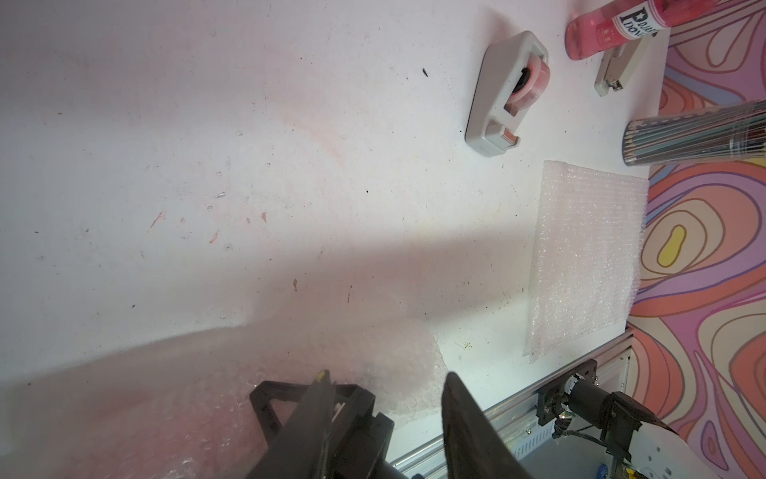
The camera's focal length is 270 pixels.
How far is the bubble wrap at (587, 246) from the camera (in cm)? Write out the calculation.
Physical span ≈ 30.2 cm
Endpoints: (577, 337), (596, 170)
Apparent span = √((596 − 577)² + (337 − 170)²) = 168 px
Depth = focal length × physical span / apparent span = 270 × 30.2 / 168 = 48.5 cm
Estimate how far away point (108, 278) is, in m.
0.182
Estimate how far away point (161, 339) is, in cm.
20.1
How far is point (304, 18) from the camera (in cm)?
21.8
